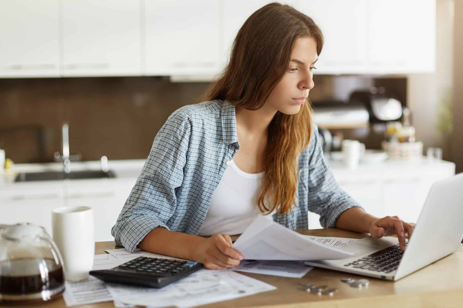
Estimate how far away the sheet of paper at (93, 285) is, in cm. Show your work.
Opposite edges: (65, 304), (122, 260)
Actual span ~ 13.0 cm
Apparent span = sqrt((122 - 65)**2 + (304 - 260)**2) = 72 px
Focal length ~ 500 px
Depth = focal length * actual span / apparent span = 500 * 13.0 / 72 = 90.3 cm
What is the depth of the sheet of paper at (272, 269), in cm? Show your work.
Opposite edges: (237, 266), (310, 270)
Actual span ~ 15.5 cm
Apparent span = sqrt((310 - 237)**2 + (270 - 266)**2) = 73 px
Depth = focal length * actual span / apparent span = 500 * 15.5 / 73 = 106.2 cm
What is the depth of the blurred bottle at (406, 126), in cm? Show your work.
Opposite edges: (406, 107), (406, 142)
Actual span ~ 24.2 cm
Apparent span = 142 - 107 = 35 px
Depth = focal length * actual span / apparent span = 500 * 24.2 / 35 = 345.7 cm
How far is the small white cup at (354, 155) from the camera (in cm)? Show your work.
Opposite edges: (353, 140), (353, 168)
Actual span ~ 17.5 cm
Apparent span = 168 - 140 = 28 px
Depth = focal length * actual span / apparent span = 500 * 17.5 / 28 = 312.5 cm
